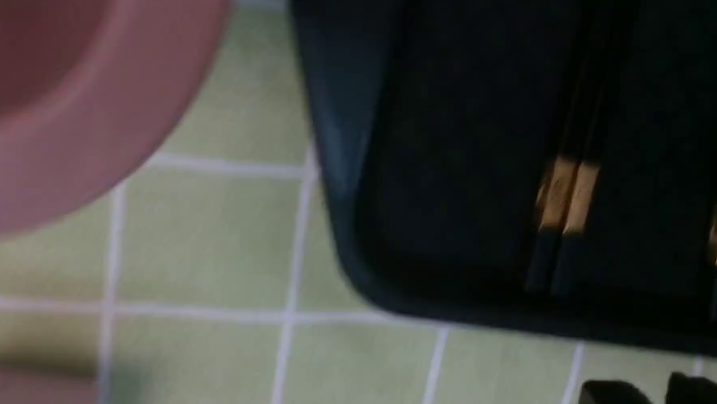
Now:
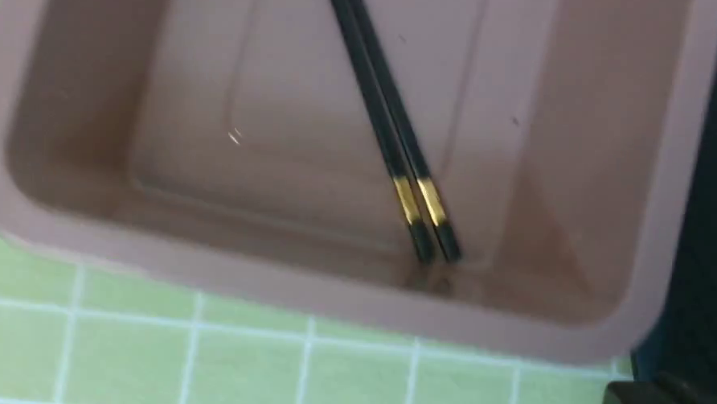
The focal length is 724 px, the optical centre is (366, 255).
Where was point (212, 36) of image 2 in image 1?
out of view
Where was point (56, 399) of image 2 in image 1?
out of view
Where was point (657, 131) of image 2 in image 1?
out of view
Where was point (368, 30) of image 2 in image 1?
out of view
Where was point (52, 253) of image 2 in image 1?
out of view
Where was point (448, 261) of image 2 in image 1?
out of view
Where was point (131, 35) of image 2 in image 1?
out of view
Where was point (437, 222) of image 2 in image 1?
out of view
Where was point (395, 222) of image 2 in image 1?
out of view
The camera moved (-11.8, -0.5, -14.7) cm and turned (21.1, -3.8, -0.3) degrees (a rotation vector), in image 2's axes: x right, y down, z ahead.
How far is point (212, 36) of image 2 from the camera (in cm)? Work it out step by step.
Match in image 1: out of view, so can't triangulate
Estimated depth ≈ 31.7 cm
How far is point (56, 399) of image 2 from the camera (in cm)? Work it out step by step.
Match in image 1: out of view, so can't triangulate
Estimated depth ≈ 29.6 cm
